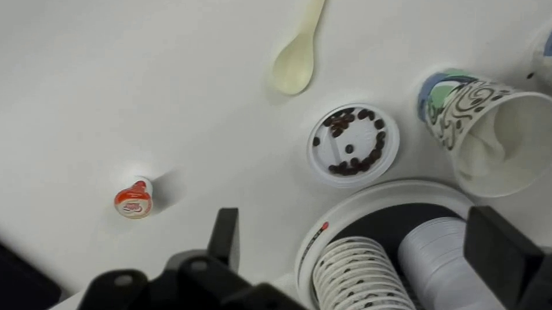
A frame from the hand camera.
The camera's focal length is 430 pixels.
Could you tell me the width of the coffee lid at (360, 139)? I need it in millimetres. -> about 88 mm
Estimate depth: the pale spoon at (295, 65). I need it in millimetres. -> about 369 mm
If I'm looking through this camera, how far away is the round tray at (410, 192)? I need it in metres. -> about 0.436 m
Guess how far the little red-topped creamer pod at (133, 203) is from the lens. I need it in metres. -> about 0.392 m
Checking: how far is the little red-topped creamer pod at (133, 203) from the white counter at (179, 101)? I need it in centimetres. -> about 10.4 cm
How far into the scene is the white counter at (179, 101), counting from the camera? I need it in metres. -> about 0.380 m
